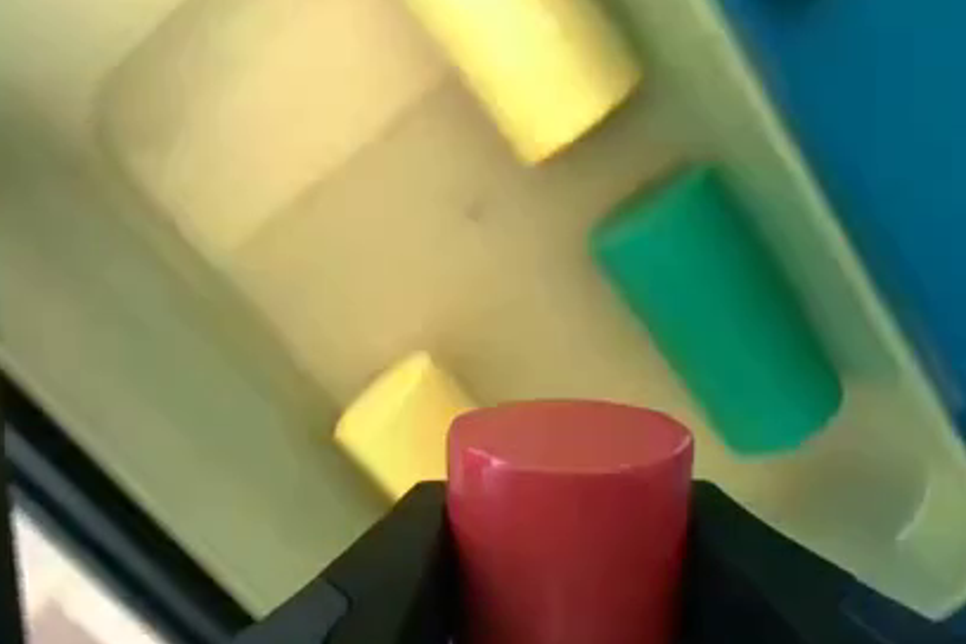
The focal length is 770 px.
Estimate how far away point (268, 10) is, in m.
0.168
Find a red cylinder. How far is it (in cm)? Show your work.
Pixel: (567, 574)
Opposite edges: (462, 602), (680, 602)
Size in the image = 680 - 462 = 218 px
Real size ~ 2.5 cm
Distance = focal length * real size / size in the image = 770 * 2.5 / 218 = 8.8 cm
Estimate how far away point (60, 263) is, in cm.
15.8
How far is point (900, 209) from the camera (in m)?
0.174
